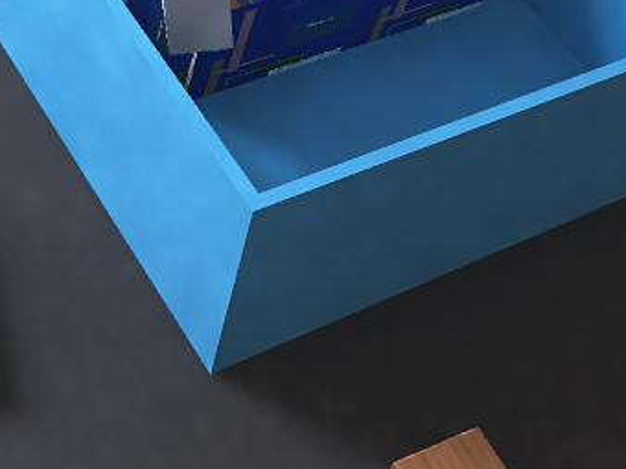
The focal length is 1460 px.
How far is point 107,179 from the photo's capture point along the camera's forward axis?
0.695 m

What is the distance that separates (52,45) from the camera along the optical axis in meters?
0.699

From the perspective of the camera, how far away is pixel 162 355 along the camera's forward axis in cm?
66.6

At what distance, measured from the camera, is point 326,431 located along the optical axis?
65.9 cm

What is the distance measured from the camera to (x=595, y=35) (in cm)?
81.5

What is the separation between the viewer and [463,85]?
31.68 inches

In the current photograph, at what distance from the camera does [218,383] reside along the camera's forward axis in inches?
26.09

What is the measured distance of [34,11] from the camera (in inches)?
27.76
